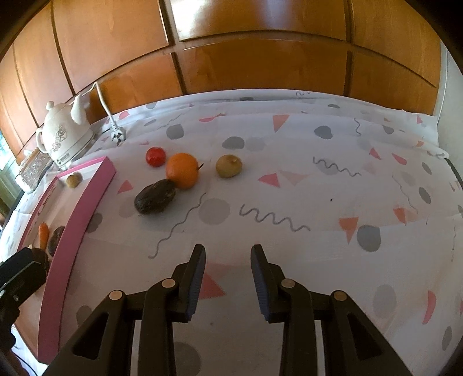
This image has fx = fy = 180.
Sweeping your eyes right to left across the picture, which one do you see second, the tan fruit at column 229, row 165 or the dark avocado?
the dark avocado

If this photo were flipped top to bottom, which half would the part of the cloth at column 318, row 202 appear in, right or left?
right

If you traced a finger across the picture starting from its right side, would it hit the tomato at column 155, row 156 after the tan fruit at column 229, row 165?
yes

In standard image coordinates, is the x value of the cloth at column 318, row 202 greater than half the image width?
yes

